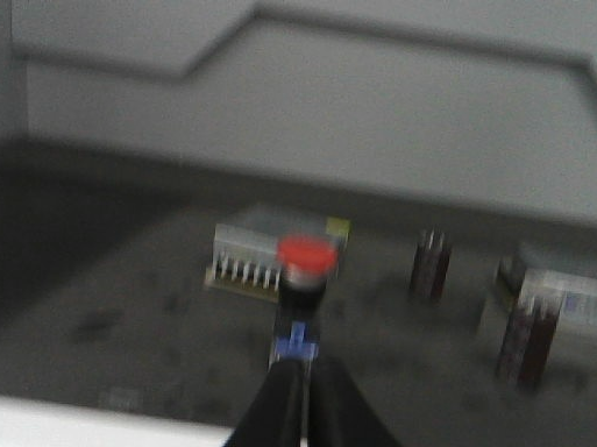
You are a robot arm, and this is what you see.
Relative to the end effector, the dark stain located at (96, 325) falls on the left.
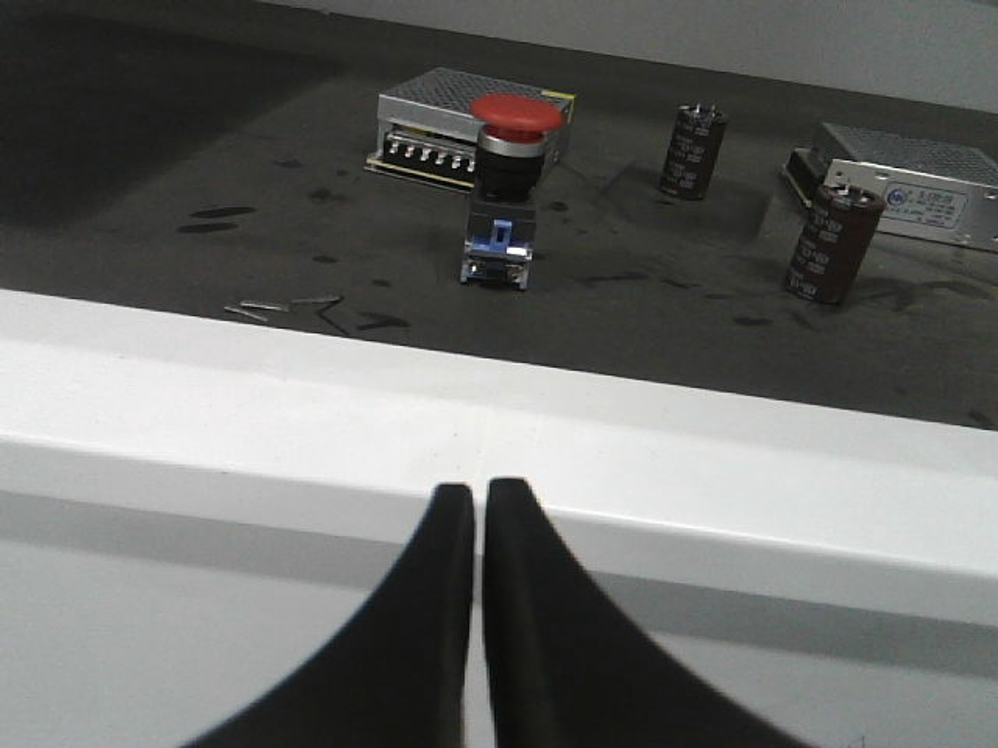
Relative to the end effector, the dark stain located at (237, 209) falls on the left.
